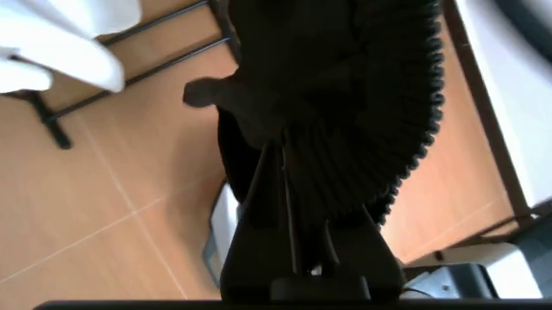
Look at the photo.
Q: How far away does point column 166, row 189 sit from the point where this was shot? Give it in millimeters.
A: Approximately 1173mm.
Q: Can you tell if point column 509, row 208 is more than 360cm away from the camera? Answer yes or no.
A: No.
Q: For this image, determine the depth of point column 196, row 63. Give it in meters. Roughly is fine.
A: Around 1.17m.
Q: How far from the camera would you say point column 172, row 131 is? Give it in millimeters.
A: The camera is 1169mm from point column 172, row 131.
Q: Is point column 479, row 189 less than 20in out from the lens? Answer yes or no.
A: No.
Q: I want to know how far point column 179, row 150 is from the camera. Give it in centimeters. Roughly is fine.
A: 118cm.
